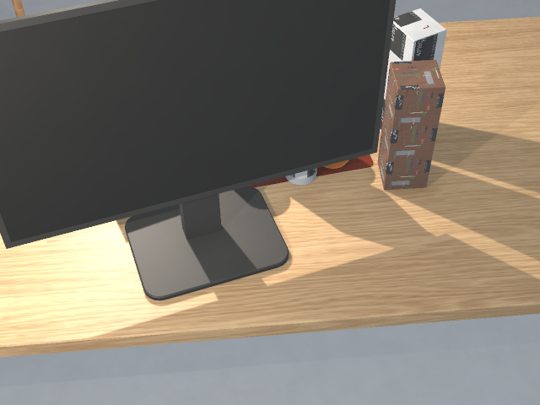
What's the depth of the box at 410,123 in this frame?
A. 630 mm
B. 1168 mm
B
What's the depth of the monitor at 182,122 in this frame?
A. 1627 mm
B. 629 mm
C. 1012 mm
C
What's the depth of the point at 426,177 in this frame?
A. 2300 mm
B. 1254 mm
B
What's the depth of the point at 252,141 in this frame?
A. 626 mm
B. 1078 mm
C. 1854 mm
D. 364 mm
B
